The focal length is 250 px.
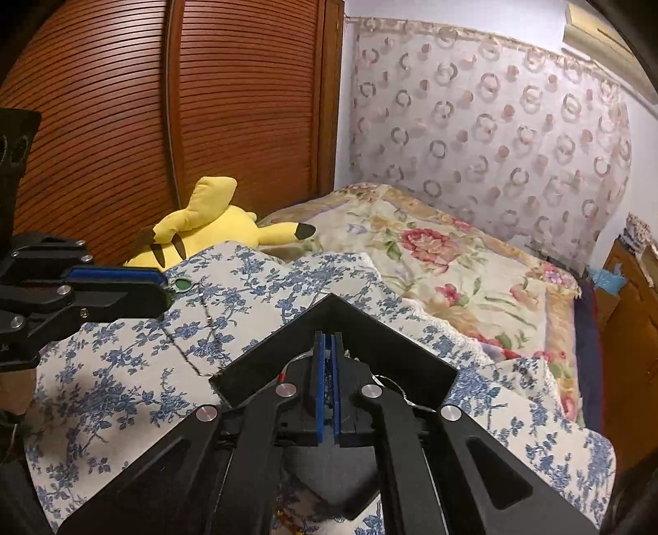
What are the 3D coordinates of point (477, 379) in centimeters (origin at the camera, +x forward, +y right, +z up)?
(20.8, 15.1, -10.2)

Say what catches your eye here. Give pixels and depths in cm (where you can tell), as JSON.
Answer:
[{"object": "wooden wardrobe door", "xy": [205, 102], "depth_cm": 62.0}, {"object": "thin chain", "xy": [207, 315]}, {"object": "floral bedspread", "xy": [432, 254], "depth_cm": 91.3}, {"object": "pendant", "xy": [181, 283], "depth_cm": 31.3}]

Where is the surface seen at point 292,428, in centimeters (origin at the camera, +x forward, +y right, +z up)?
(6.6, -1.0, -4.5)

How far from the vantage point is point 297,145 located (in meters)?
1.06

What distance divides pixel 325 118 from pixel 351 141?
0.94 metres

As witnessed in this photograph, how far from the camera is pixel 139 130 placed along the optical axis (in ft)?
1.69

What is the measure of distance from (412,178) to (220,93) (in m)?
1.60

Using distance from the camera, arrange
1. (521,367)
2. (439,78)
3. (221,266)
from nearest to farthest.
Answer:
(221,266)
(521,367)
(439,78)

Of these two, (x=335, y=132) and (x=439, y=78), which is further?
(x=335, y=132)

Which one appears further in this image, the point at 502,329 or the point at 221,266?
the point at 502,329

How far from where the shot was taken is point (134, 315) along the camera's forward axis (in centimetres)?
8.6

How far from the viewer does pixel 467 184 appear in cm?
158.3

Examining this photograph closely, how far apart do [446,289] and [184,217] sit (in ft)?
2.53

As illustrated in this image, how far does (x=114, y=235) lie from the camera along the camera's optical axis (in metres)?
0.59

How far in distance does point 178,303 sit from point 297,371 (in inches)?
10.24

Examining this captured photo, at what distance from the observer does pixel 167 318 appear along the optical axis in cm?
26.2

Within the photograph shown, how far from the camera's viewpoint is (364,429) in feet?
0.22

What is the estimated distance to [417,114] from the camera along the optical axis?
1.53 metres
